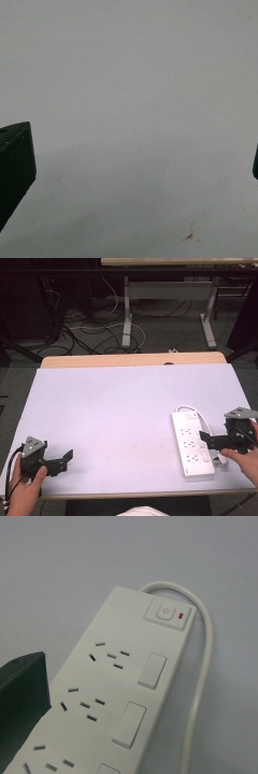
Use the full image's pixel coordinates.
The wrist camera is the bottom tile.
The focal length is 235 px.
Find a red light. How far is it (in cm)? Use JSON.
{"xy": [181, 616], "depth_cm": 20.8}
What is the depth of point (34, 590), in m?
0.275
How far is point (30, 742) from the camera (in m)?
0.158
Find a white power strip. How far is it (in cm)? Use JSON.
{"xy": [111, 693], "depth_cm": 17.4}
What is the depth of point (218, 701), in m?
0.192
